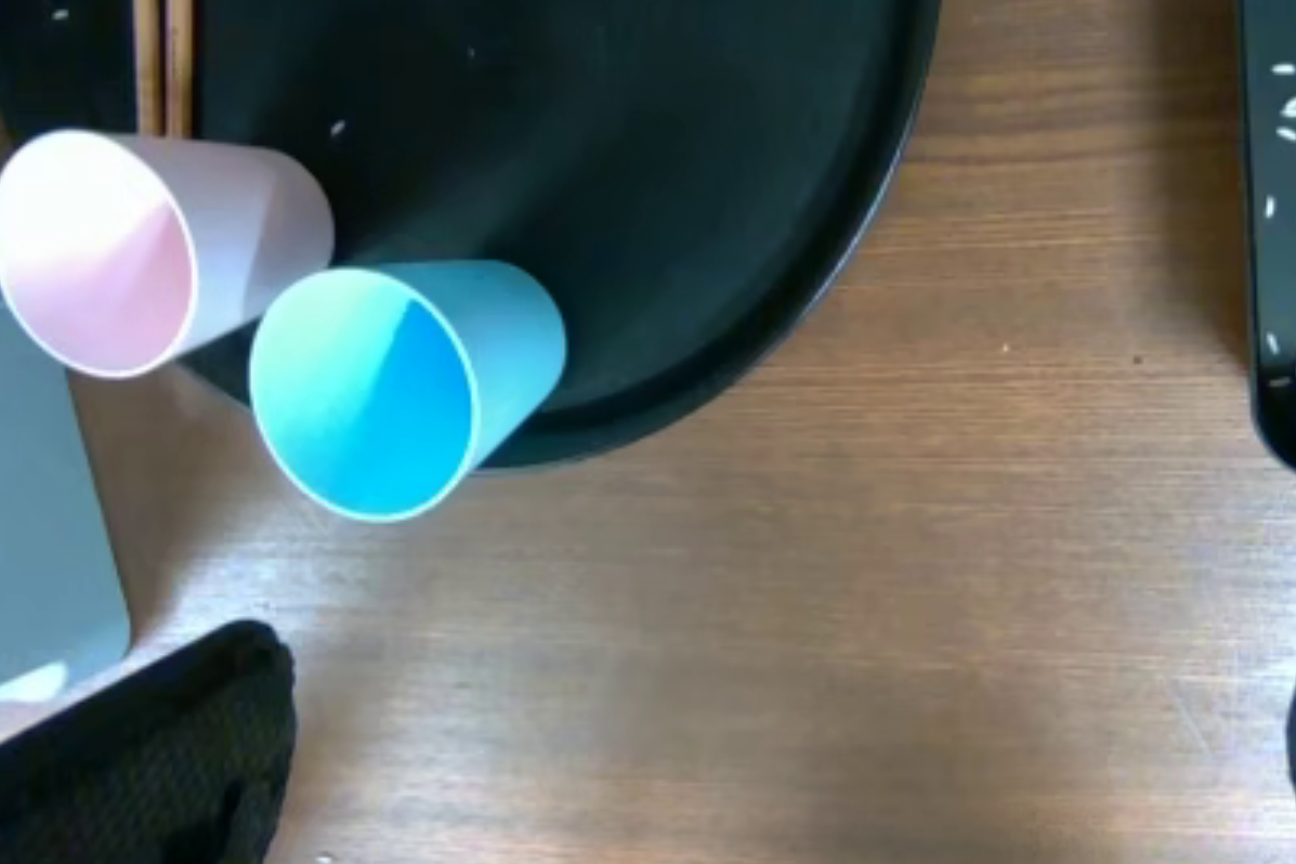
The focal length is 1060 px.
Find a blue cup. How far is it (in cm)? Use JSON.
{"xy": [410, 352], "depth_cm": 37.1}
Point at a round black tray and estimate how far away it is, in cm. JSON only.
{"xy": [605, 105], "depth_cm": 36.2}
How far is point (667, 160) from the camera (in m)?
0.36
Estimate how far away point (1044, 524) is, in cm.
35.9
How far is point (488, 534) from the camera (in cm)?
41.4
